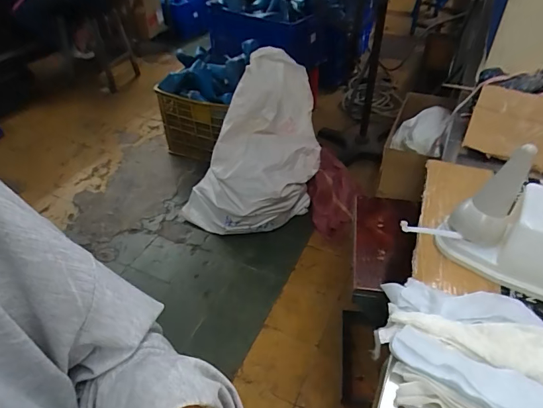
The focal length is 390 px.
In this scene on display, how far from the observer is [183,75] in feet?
6.017

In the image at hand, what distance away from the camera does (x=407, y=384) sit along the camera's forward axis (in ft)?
1.350

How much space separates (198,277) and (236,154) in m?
0.505

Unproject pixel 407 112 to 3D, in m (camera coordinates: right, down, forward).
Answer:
(0.591, -0.396, 1.676)

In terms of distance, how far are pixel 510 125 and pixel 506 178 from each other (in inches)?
13.04

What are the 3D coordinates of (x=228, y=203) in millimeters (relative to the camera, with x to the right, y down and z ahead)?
(-177, -1, 1598)

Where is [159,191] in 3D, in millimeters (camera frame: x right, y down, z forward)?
(-582, -67, 2000)

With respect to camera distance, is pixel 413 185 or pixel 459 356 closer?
pixel 459 356

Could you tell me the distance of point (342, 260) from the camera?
1.555 metres

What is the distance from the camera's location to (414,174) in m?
1.415

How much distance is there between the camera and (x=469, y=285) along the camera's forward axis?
53.7 cm

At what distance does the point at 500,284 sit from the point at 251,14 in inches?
75.28

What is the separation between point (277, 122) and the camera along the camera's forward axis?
60.91 inches

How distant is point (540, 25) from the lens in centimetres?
82.9

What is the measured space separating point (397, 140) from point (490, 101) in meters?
0.830

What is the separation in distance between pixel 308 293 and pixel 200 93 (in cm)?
106.1

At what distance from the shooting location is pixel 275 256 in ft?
5.212

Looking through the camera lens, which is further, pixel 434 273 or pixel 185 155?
pixel 185 155

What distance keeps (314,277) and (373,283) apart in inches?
28.43

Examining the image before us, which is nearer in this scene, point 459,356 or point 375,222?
point 459,356

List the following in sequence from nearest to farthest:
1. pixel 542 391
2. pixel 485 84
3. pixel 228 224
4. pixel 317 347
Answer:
pixel 542 391 < pixel 485 84 < pixel 317 347 < pixel 228 224

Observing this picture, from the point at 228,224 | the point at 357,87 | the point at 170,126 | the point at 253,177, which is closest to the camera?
the point at 253,177

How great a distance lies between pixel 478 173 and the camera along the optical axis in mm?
678
